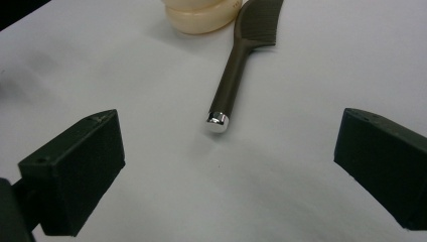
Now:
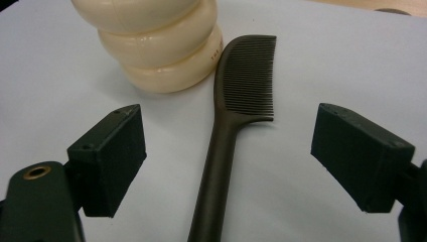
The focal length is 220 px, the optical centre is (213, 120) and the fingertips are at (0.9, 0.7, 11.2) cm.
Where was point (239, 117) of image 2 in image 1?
[250, 43]
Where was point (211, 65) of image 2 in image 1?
[234, 12]
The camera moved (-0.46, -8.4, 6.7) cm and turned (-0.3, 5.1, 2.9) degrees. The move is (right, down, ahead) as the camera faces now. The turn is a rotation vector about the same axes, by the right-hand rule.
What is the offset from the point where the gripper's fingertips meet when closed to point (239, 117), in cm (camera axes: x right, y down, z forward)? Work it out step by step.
Same point in image 1: (250, 43)
Lens distortion: small
With the camera's turn undone = (250, 43) rotated by (0.3, -5.1, -2.9) degrees = (226, 41)
Disparity in y = 41 − 117 = -76 px
Pixels from centre = 41 − 120 = -79 px
Depth = (focal length × move down − pixels from centre × move ahead) / disparity = (220 × (-8.4) − (-79) × 6.7) / (-76) = (-1848 − (-529.3)) / (-76) = -1318.7 / (-76) = 17.4 cm
Right of the camera = (x − centre x) × depth / focal length = (239 − 213) × 17.4 / 220 = 2.1 cm
Down from the camera = (y − centre y) × depth / focal length = (117 − 120) × 17.4 / 220 = -0.2 cm
Offset = (right, down, depth) − fingertips = (2.1, -0.2, 17.4) − (0.9, 0.7, 11.2) = (1.2, -0.9, 6.2) cm
Would closing now pinch that exact spot? no
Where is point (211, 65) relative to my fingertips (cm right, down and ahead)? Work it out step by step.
Same point in image 1: (234, 12)
Lens distortion: small
With the camera's turn undone = (234, 12) rotated by (0.3, -5.1, -2.9) degrees = (209, 11)
Disparity in y = 11 − 65 = -54 px
Pixels from centre = 11 − 120 = -109 px
Depth = (focal length × move down − pixels from centre × move ahead) / disparity = (220 × (-8.4) − (-109) × 6.7) / (-54) = (-1848 − (-730.3)) / (-54) = -1117.7 / (-54) = 20.7 cm
Right of the camera ≈ -0.1 cm
Down from the camera ≈ -5.3 cm
Offset = (right, down, depth) − fingertips = (-0.1, -5.3, 20.7) − (0.9, 0.7, 11.2) = (-1.0, -6.0, 9.5) cm
Would closing now pinch that exact spot? no
